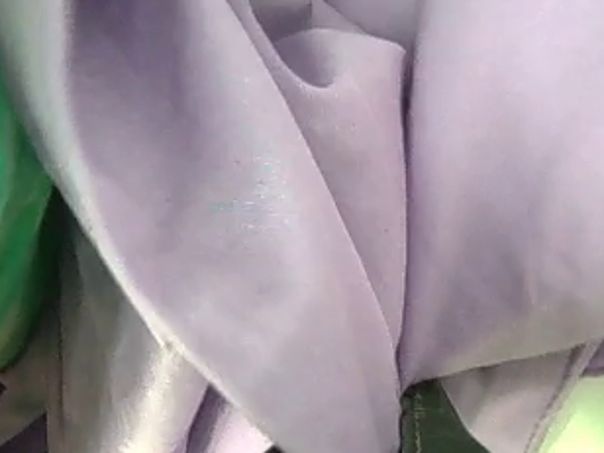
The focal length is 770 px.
Could you estimate how far the point at x=193, y=208 is from the camera, in centimeters? Format: JSON
Answer:
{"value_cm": 12.0}
Find a lavender cloth. Give the pixel, then the depth in centimeters. Format: JSON
Answer:
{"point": [261, 179], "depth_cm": 11.7}
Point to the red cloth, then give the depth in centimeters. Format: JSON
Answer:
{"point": null, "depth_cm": null}
Please report the distance between the lens and the point at x=593, y=404. (Unit: centimeters) Format: JSON
Answer:
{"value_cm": 13.7}
